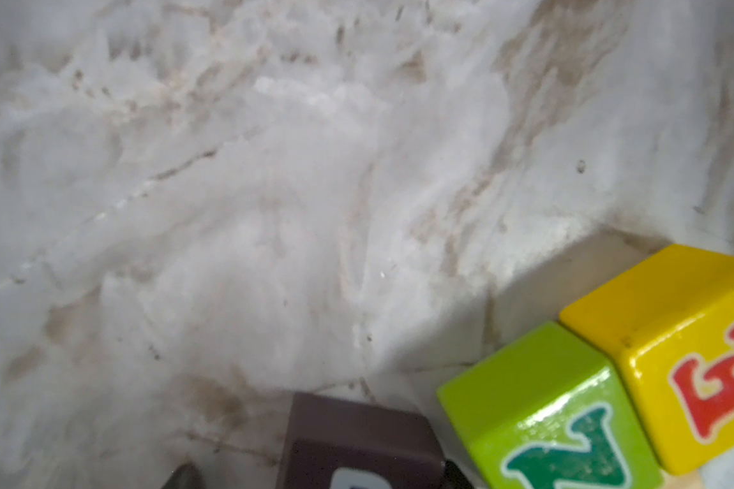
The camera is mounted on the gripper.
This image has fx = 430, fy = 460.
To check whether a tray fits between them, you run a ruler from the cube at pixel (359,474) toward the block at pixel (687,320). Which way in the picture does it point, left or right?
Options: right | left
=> right
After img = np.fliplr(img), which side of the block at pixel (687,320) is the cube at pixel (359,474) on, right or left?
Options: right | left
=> right
